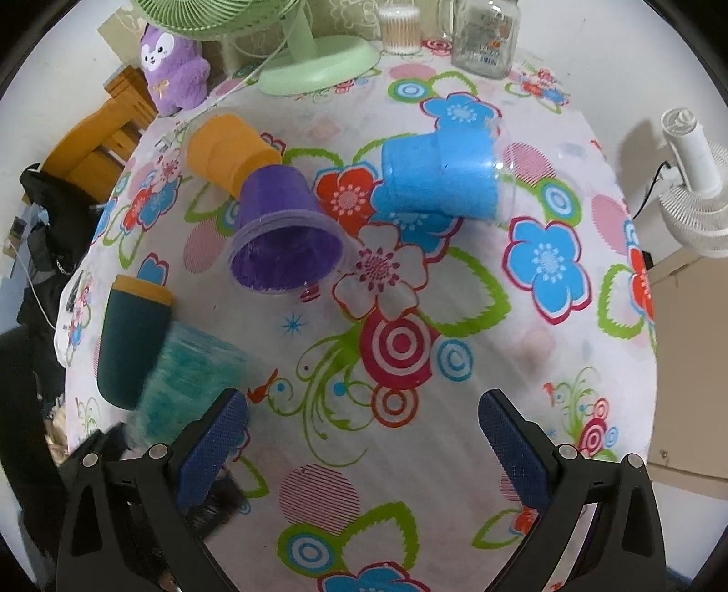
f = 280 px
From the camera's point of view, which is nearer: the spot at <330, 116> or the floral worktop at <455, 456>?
floral worktop at <455, 456>

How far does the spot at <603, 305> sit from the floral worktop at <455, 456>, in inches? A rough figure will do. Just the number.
6

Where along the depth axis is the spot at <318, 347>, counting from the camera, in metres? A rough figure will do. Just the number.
0.19

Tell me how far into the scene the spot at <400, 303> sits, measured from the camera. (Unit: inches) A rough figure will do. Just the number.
7

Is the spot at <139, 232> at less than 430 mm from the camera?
Yes.

